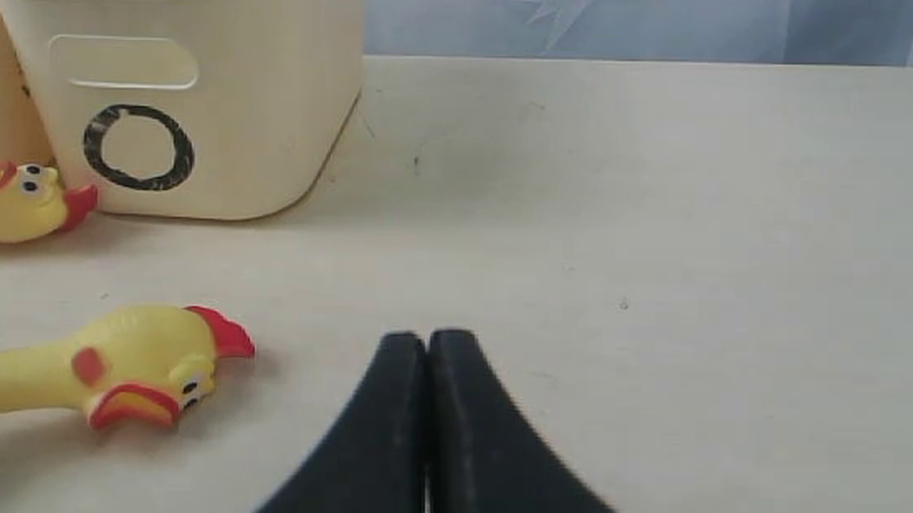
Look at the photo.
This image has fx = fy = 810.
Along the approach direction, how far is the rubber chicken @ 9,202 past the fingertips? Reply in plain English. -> Measured along the approach axis, the fingertips are short of the rubber chicken @ 9,202 by 315 mm.
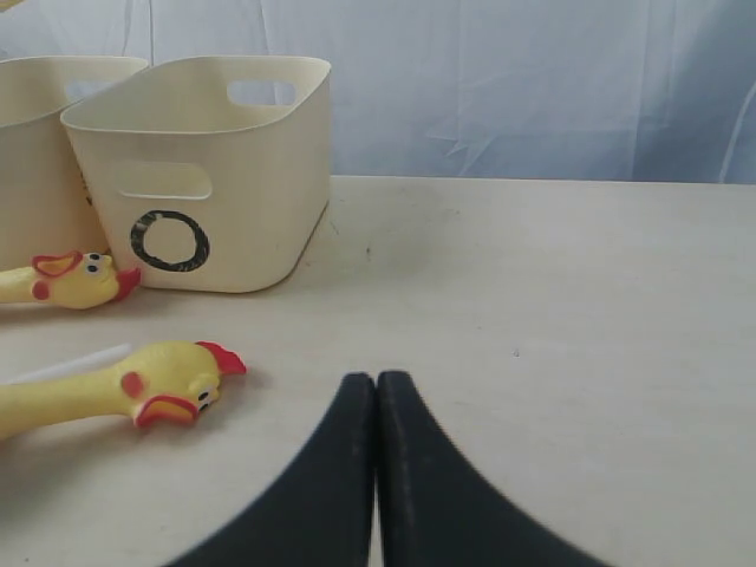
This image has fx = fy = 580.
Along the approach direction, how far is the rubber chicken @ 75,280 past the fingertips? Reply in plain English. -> Measured along the approach axis, the fingertips are short of the rubber chicken @ 75,280 by 314 mm.
